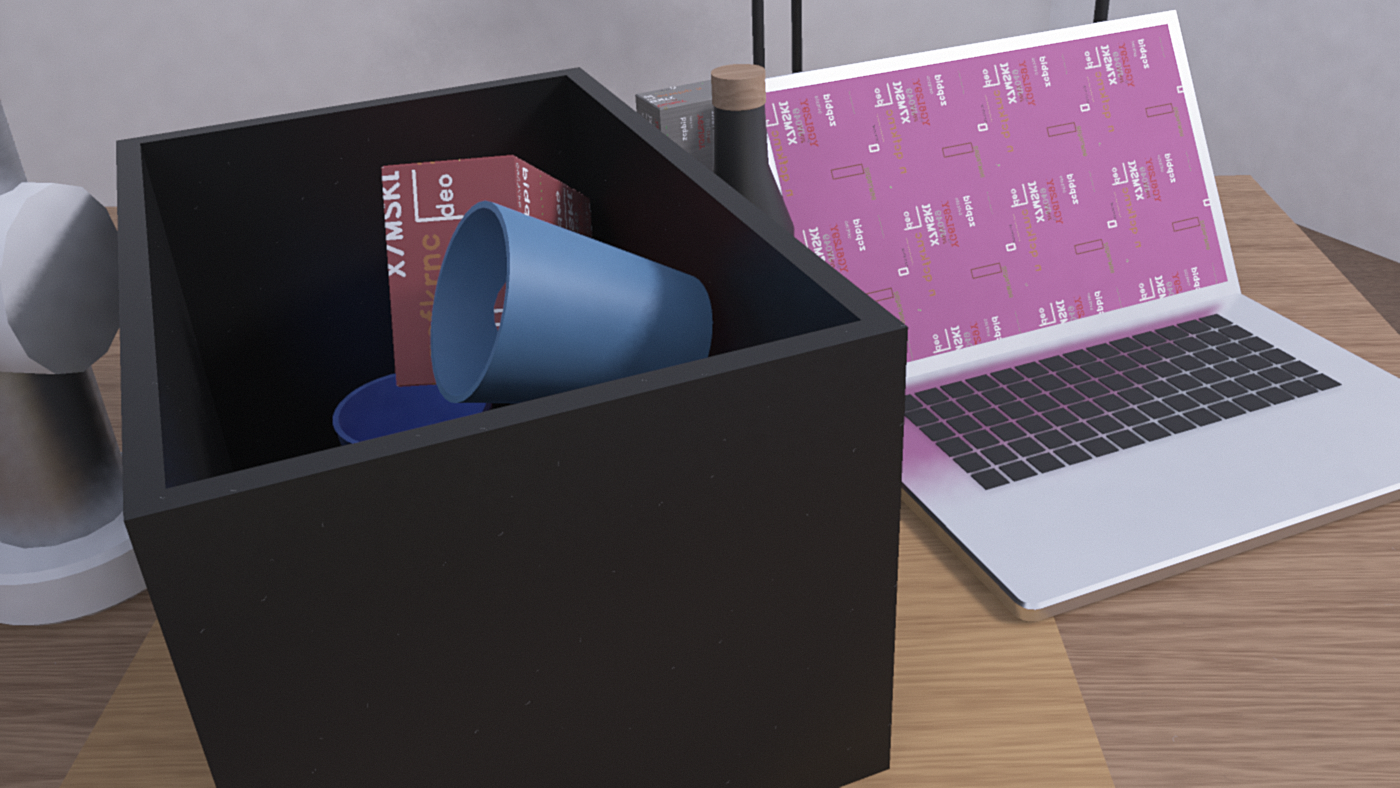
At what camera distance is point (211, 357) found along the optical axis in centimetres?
72.8

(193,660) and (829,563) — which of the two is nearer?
(193,660)

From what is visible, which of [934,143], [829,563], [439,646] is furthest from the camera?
[934,143]

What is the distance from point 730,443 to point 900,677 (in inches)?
8.76

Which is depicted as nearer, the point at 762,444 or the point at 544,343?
the point at 762,444

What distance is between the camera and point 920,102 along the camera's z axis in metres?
0.84

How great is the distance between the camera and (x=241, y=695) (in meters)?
0.40

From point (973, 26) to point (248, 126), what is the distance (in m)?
3.22

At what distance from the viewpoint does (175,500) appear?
0.37 metres

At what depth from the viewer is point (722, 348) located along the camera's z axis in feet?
1.94

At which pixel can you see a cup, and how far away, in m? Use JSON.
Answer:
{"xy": [554, 311], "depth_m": 0.507}

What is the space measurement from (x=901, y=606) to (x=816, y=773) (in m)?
0.14

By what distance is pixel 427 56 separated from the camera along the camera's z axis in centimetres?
286.7

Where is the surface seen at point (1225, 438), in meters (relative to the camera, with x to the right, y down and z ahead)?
(0.313, 0.027, 0.743)

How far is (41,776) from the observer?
57.2 cm

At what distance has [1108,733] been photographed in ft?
1.85

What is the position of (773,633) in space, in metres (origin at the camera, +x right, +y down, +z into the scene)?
(0.029, 0.093, 0.484)

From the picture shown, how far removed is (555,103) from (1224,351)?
0.47 meters
